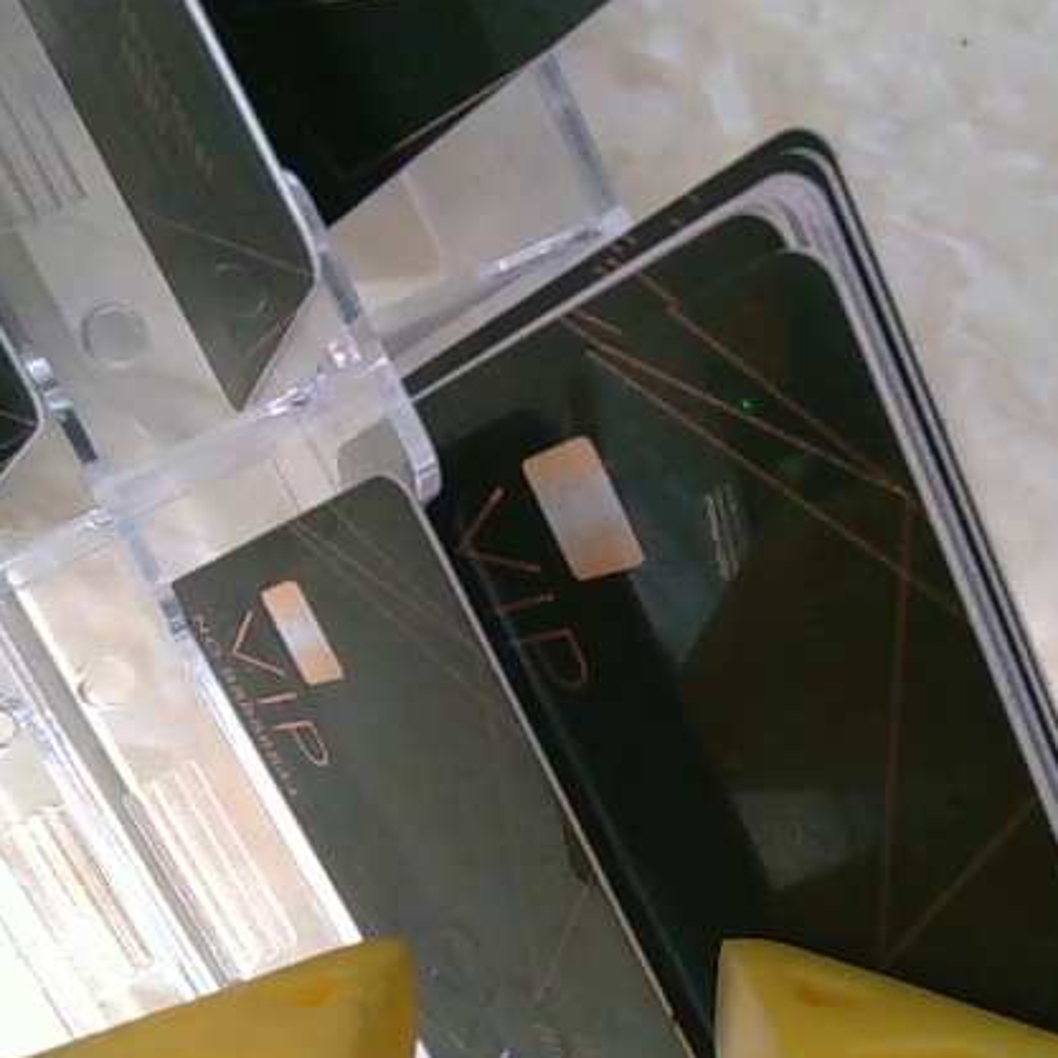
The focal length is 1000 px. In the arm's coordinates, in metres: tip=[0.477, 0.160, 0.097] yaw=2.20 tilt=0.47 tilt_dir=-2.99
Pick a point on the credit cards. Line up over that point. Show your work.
Credit cards: pixel (513, 833)
Where the gripper would land: (559, 975)
Offset right in the picture: about -0.004 m
Offset up in the picture: about 0.014 m
Picture right, in the arm's axes = (cos(yaw), sin(yaw)) = (cos(2.20), sin(2.20)) = (-0.589, 0.808)
Picture up, in the arm's axes = (-sin(yaw), cos(yaw)) = (-0.808, -0.589)
Move = offset right * picture right + offset up * picture up = -0.004 * (-0.589, 0.808) + 0.014 * (-0.808, -0.589) = (-0.009, -0.011) m
Goal = tip + move = (0.477, 0.160) + (-0.009, -0.011) = (0.468, 0.149) m
Length of the move = sqrt((-0.009)^2 + (-0.011)^2) = 0.014 m
Lined up to begin with (within 0.02 m)? 0.014 < 0.02, so yes
